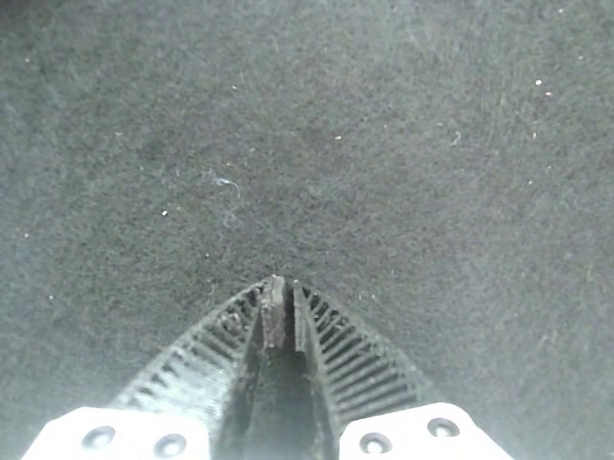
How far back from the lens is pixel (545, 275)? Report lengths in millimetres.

120

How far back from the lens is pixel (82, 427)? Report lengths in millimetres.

73

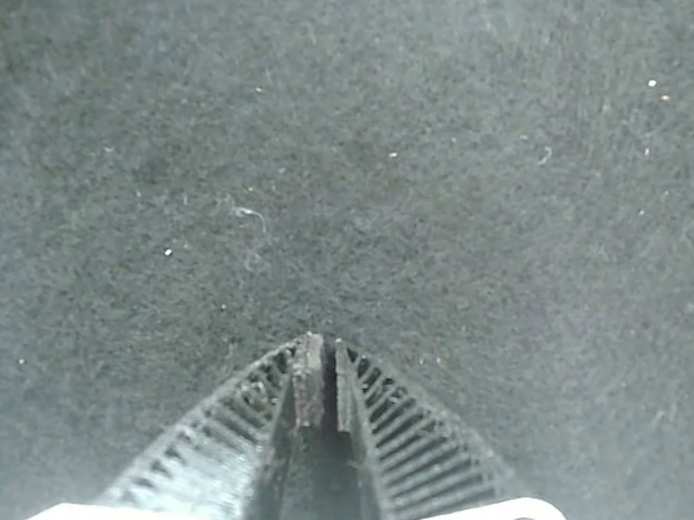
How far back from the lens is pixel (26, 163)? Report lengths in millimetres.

135

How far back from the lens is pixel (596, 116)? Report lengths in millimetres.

121

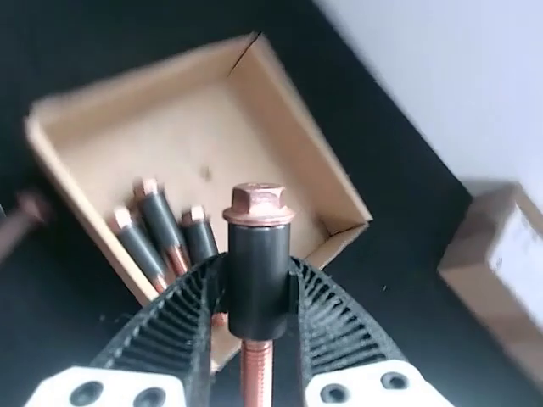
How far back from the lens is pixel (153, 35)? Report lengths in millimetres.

322

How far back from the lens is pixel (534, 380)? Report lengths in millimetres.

403

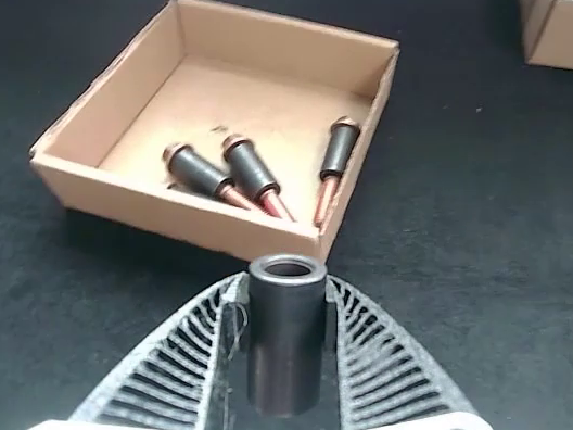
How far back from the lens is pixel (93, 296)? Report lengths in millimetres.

260

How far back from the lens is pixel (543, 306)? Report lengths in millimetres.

245

